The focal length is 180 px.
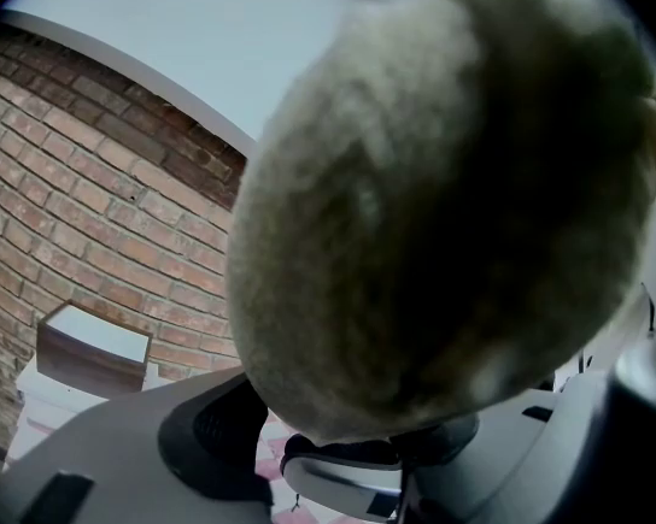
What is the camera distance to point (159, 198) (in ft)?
1.124

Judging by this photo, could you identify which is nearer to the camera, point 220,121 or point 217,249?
point 220,121

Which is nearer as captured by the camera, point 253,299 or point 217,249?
point 253,299

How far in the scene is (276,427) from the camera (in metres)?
0.411

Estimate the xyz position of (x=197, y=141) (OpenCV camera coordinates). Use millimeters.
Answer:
(-346, -333, 380)

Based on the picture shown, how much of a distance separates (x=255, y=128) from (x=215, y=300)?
46.5cm

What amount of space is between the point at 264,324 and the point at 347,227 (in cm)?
4.6

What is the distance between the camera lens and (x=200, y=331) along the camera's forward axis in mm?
434

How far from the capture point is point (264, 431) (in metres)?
0.367

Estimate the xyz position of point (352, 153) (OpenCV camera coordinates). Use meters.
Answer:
(0.007, -0.032, 0.050)

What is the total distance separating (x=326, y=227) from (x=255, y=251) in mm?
27

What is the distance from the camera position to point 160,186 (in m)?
0.340

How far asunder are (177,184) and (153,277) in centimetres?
24.5

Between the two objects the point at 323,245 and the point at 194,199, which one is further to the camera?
the point at 194,199

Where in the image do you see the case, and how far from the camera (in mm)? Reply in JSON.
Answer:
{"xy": [443, 204], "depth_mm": 44}

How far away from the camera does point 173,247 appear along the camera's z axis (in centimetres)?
37.8

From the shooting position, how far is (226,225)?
1.542 ft

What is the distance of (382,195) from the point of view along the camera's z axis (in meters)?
0.049
